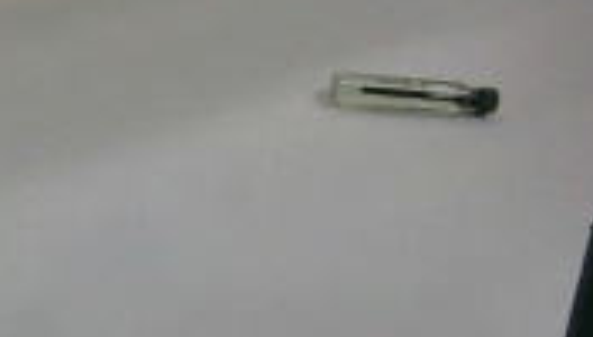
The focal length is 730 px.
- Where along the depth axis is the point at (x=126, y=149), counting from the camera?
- About 21 cm.
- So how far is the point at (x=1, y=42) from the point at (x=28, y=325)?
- About 12 cm.
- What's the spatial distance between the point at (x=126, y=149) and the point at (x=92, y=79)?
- About 4 cm.
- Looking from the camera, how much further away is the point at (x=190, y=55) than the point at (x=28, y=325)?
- About 9 cm.
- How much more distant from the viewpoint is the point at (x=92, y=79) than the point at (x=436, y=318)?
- About 4 cm.
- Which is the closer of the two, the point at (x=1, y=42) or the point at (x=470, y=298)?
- The point at (x=470, y=298).
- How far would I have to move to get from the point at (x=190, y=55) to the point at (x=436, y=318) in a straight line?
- About 12 cm.
